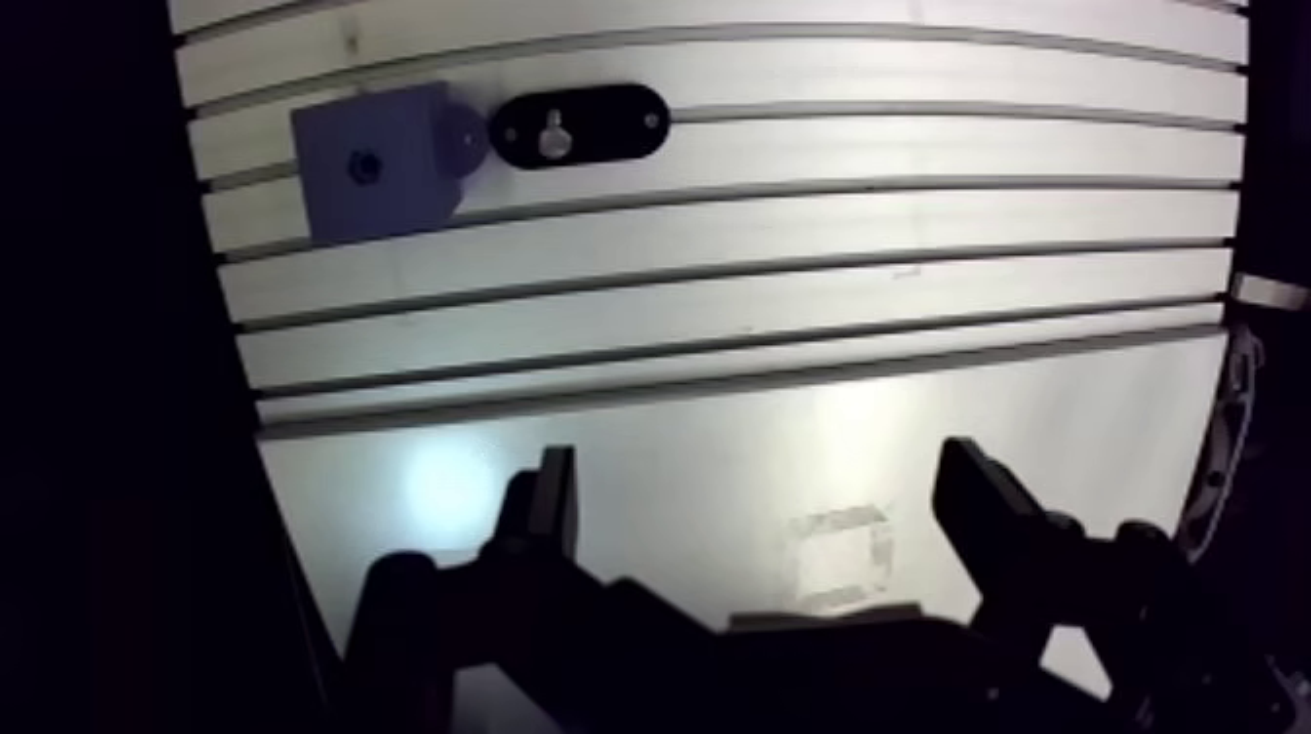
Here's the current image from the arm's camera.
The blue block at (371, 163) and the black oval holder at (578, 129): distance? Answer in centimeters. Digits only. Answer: 12.1
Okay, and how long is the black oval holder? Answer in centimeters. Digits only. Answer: 10.7
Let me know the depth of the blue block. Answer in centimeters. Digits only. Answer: 37.1
